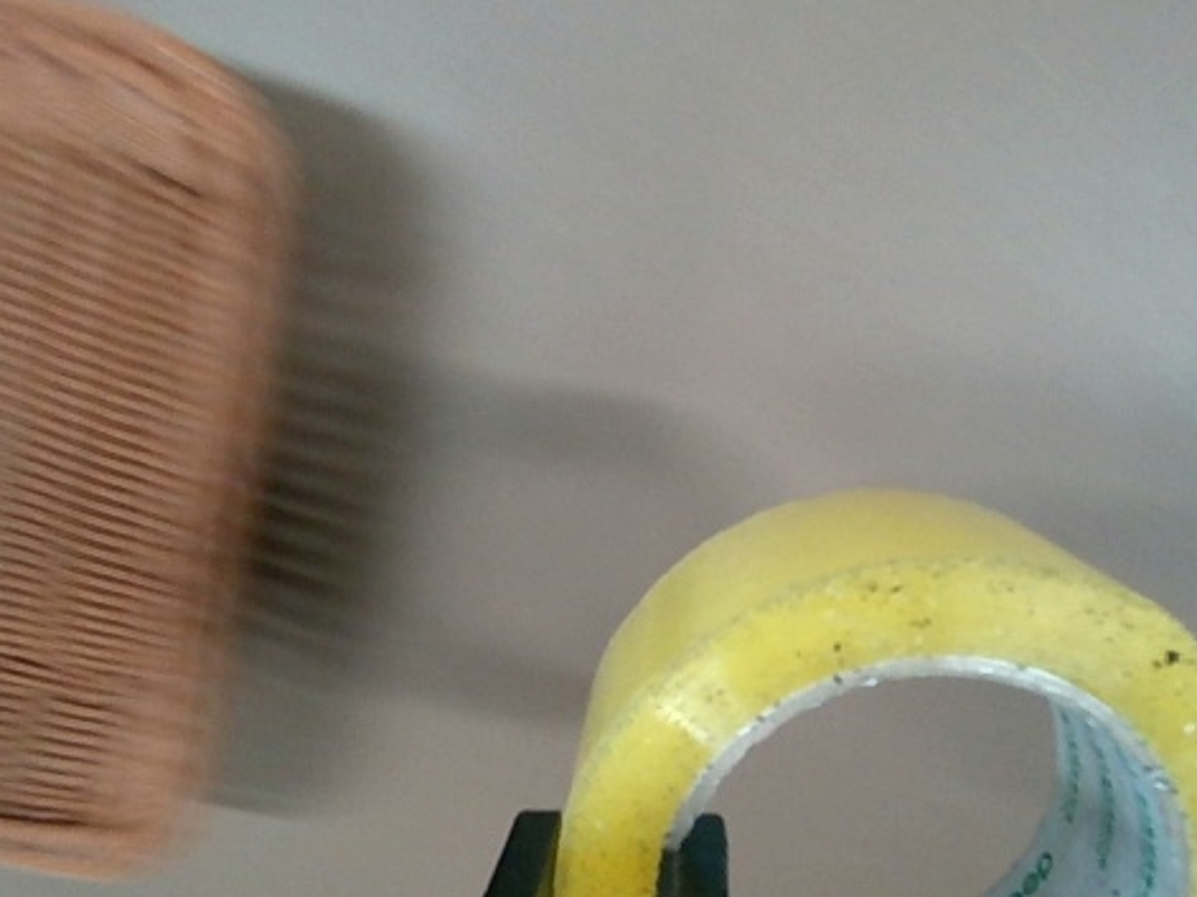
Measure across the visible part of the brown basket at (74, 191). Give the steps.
True span: about 24.1 cm
Opposite edges: (74, 3), (74, 872)
Apparent span = 872 - 3 = 869 px
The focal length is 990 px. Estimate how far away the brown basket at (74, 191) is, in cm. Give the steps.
Distance = focal length * true span / apparent span = 990 * 24.1 / 869 = 27.5 cm
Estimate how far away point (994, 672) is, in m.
0.134
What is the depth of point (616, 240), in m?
0.299
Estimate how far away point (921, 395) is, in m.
0.308
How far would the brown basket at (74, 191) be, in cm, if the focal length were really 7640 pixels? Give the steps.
Distance = focal length * true span / apparent span = 7640 * 24.1 / 869 = 211.9 cm
